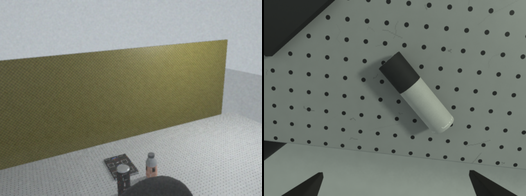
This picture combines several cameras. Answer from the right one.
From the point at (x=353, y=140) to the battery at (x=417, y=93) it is 7.7 cm.
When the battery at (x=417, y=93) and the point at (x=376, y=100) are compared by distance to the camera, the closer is the battery at (x=417, y=93).
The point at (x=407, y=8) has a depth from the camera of 15.6 cm.
